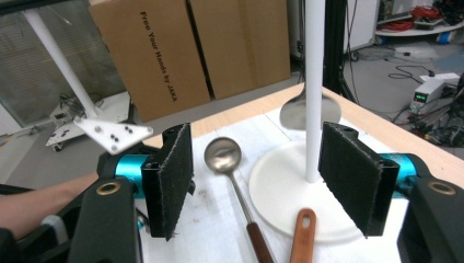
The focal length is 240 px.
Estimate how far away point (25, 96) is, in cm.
232.7
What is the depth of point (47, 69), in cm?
225.3
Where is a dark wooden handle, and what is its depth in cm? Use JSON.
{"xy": [304, 228], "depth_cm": 30.7}
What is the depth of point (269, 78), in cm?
218.0
